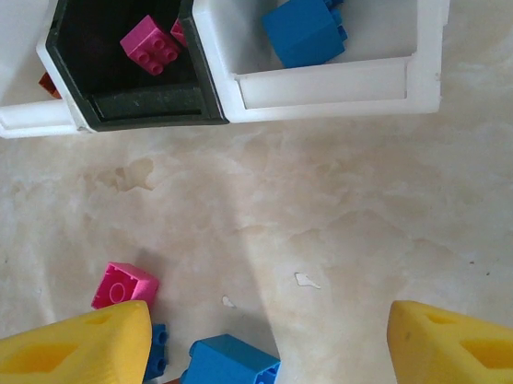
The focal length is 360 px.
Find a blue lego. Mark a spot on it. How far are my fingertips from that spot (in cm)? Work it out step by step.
Where the fingertips would meet: at (269, 319), depth ≈ 9.3 cm
Blue lego: at (228, 369), depth ≈ 18.3 cm
Ahead = object depth - fingertip depth = 18.3 - 9.3 = 9.0 cm
Right of the fingertips ≈ -2.0 cm
Down from the fingertips ≈ 6.0 cm
Straight-line distance = √(ahead² + right² + down²) = √(9.0² + (-2.0)² + 6.0²) = 11.0 cm
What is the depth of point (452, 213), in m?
0.19
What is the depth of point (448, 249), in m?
0.18
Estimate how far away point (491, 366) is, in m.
0.07
